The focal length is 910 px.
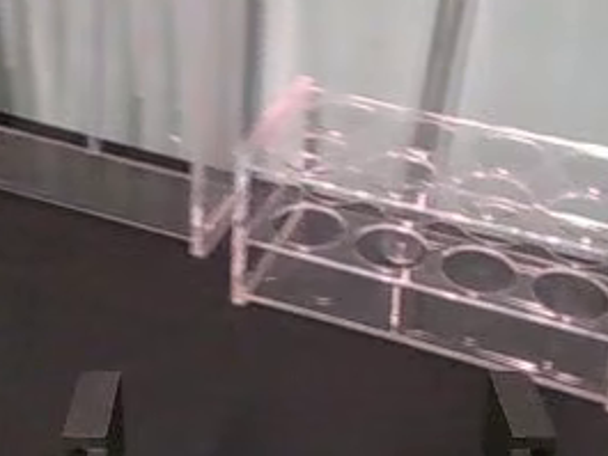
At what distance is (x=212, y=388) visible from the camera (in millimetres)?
344

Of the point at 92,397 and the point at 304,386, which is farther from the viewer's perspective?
the point at 304,386

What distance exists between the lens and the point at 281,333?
1.214 ft

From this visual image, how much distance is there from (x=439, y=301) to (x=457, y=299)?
0.104ft

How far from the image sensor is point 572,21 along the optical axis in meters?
0.370

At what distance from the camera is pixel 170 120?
1.543 ft

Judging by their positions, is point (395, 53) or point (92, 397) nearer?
point (92, 397)

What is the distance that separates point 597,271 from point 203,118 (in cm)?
18.5

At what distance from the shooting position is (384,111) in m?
0.412

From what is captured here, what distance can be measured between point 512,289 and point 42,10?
0.904 feet

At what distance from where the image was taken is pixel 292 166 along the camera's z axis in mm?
423

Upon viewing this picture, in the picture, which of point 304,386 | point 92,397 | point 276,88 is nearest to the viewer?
point 92,397

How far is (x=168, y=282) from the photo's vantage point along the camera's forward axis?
15.38 inches

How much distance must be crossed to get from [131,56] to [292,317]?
0.557 ft

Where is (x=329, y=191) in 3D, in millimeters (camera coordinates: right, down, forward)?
(12, -18, 431)

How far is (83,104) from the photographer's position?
19.09 inches

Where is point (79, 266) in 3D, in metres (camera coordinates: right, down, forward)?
(-0.098, 0.016, 0.395)

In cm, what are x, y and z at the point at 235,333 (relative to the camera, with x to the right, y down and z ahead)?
(-2.8, 4.1, 36.8)

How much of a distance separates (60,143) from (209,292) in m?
0.141

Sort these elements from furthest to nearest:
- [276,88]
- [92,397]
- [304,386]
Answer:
[276,88] → [304,386] → [92,397]

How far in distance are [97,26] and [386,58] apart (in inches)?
6.09

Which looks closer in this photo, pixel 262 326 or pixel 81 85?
pixel 262 326

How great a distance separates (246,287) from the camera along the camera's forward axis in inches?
15.20
